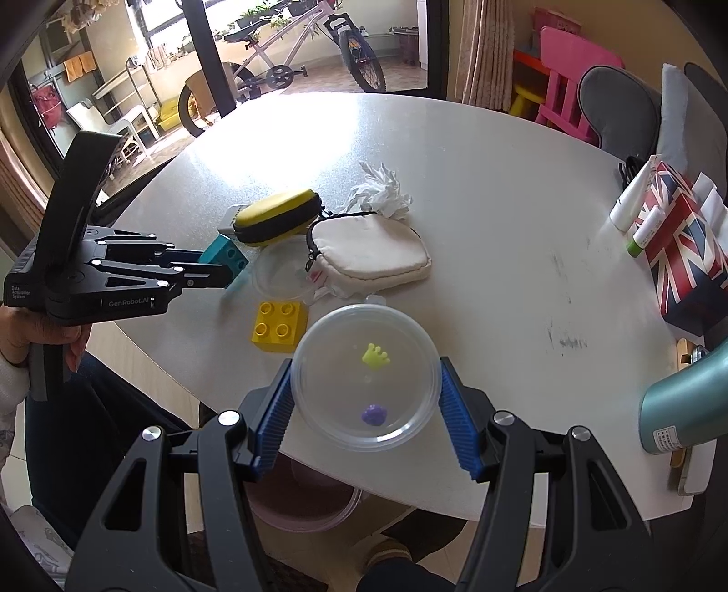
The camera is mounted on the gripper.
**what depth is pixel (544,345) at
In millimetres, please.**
173 millimetres

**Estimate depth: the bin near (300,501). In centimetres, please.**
44 centimetres

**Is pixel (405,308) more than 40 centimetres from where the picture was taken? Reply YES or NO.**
NO

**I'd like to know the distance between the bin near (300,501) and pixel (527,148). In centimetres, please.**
73 centimetres

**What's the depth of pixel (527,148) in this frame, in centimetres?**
30 centimetres

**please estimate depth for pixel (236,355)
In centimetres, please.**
19 centimetres

